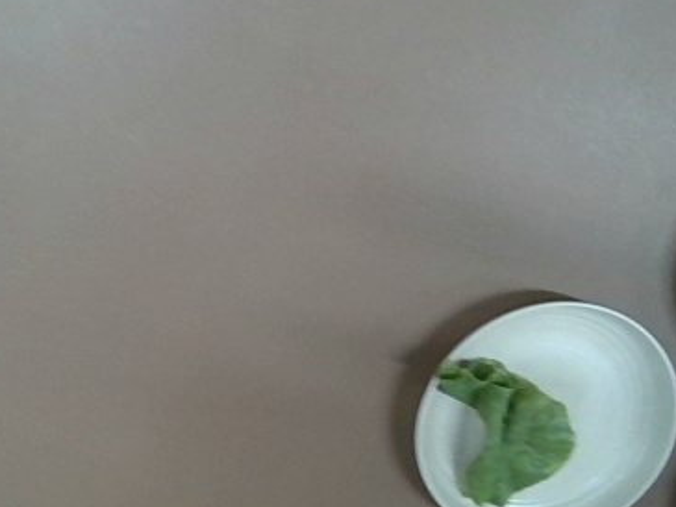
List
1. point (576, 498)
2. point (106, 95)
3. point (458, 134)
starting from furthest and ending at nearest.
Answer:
point (576, 498), point (458, 134), point (106, 95)

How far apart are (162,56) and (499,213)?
256 millimetres

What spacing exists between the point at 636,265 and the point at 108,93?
39.5 cm

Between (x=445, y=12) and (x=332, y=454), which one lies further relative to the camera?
(x=332, y=454)

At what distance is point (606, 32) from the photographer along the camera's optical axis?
0.501 metres

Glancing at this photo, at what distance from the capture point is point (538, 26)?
0.495 m

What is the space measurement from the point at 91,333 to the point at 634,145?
1.338ft

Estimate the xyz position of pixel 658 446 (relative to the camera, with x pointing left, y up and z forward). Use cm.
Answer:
(-24.6, -15.0, 56.6)

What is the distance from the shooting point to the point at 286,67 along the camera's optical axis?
480mm

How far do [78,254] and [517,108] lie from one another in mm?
320

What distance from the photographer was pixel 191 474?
0.543 m

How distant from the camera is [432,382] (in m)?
0.521

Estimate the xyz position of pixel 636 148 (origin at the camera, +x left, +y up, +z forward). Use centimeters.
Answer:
(-20.7, 7.3, 52.3)

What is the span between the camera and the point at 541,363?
549mm

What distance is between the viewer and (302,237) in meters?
0.509

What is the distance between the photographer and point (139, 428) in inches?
20.83

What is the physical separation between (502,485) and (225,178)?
0.316 meters

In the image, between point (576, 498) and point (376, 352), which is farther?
point (576, 498)

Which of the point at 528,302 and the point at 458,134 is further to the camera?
the point at 528,302

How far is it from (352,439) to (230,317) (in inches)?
5.39

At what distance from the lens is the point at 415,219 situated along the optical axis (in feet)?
1.694

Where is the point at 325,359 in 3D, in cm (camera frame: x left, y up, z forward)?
(1.0, -8.0, 53.3)

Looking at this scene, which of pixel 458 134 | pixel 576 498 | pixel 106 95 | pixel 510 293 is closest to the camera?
pixel 106 95
